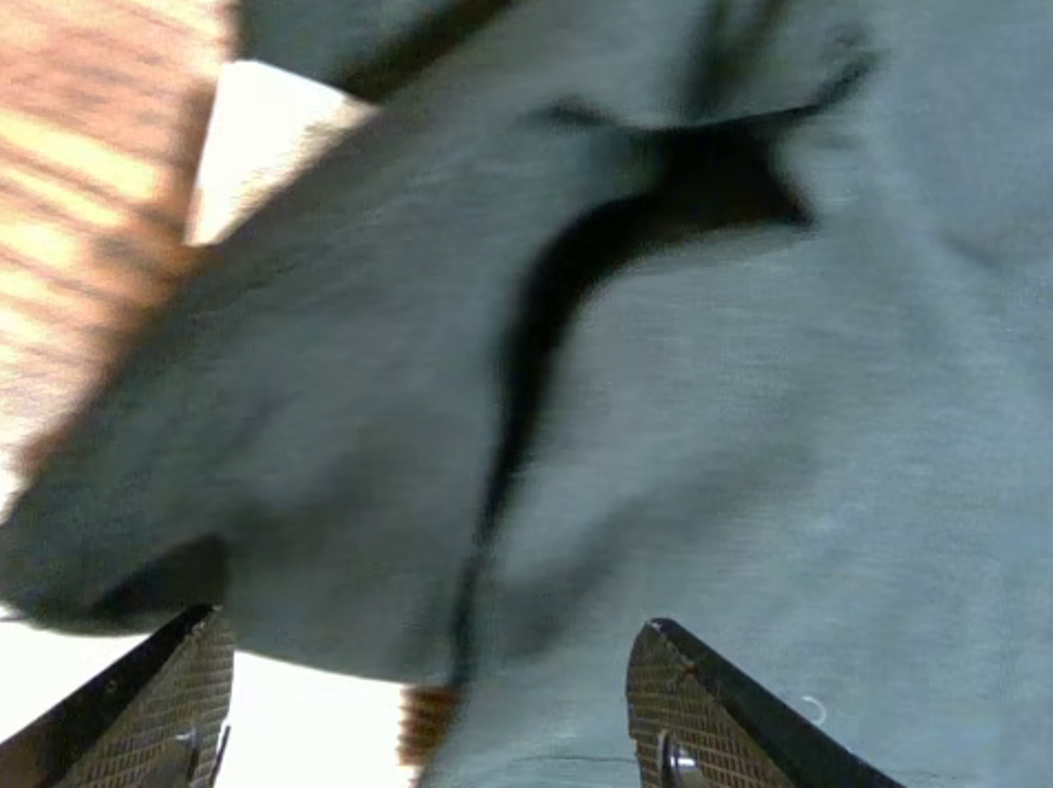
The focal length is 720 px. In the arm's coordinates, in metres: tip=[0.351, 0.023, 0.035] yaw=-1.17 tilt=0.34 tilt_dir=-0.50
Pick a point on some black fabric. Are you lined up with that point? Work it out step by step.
Black fabric: pixel (663, 345)
Spot straight below the gripper: (370, 514)
Gap right in the picture ≈ 0.059 m
Gap up in the picture ≈ 0.031 m
Picture right, in the arm's axes = (cos(yaw), sin(yaw)) = (cos(-1.17), sin(-1.17)) = (0.390, -0.921)
Picture up, in the arm's axes = (-sin(yaw), cos(yaw)) = (0.921, 0.390)
Move = gap right × picture right + gap up × picture up = 0.059 × (0.390, -0.921) + 0.031 × (0.921, 0.390) = (0.052, -0.042) m
Goal = tip + move = (0.351, 0.023) + (0.052, -0.042) = (0.403, -0.019) m
Distance to move = √(0.052² + (-0.042)²) = 0.067 m
Lined up (within 0.02 m)? 0.067 ≥ 0.02, so no
